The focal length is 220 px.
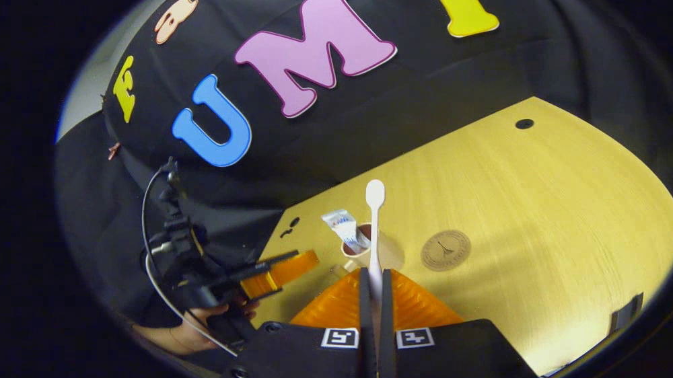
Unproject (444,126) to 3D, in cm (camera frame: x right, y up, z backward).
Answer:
(33.2, 22.0, -58.2)

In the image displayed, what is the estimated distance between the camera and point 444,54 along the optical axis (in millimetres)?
408

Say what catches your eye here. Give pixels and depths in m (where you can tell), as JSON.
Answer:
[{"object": "cup", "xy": [356, 251], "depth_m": 0.342}, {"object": "white toothbrush", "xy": [375, 219], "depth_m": 0.162}, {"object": "dark clamp", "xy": [625, 319]}, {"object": "desk", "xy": [540, 198], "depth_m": 0.244}, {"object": "toothpaste tube", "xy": [342, 226]}, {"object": "coaster", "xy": [445, 249], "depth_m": 0.330}]

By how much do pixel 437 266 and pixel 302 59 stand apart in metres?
0.609

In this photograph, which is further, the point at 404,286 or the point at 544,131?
the point at 544,131

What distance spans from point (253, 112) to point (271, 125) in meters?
0.075

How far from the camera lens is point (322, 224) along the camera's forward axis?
678mm

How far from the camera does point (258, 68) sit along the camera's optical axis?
0.476m

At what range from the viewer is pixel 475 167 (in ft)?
1.378

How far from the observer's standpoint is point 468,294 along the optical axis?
23.5cm

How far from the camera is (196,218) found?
895mm

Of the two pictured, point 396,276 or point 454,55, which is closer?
point 396,276

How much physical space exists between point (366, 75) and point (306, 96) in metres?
0.176

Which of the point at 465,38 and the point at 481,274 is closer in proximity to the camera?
the point at 481,274

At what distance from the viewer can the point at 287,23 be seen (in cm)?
37.9

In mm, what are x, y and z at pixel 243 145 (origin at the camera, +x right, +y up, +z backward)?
(-320, 160, -669)

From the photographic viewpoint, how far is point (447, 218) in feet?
1.250

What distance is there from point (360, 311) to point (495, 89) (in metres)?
0.714
